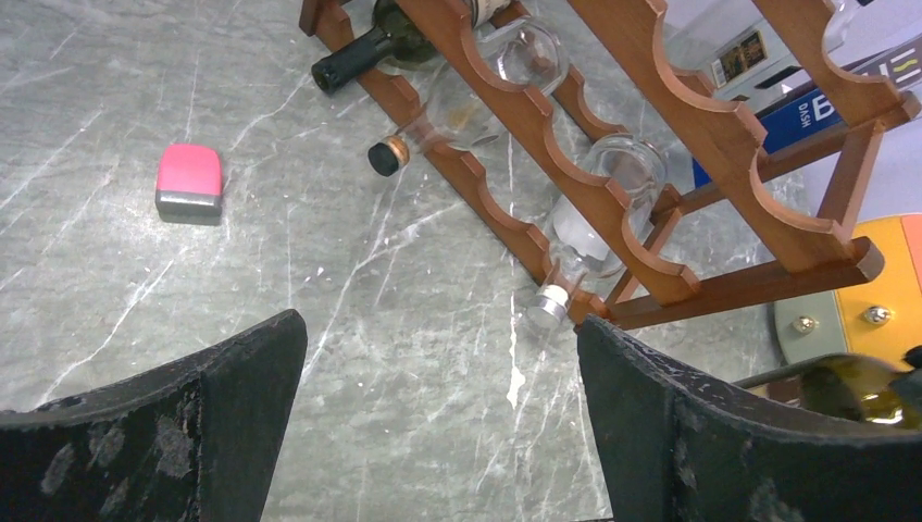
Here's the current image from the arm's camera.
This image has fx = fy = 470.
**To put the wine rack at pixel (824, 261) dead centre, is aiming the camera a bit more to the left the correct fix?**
no

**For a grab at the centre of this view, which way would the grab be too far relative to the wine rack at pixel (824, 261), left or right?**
left

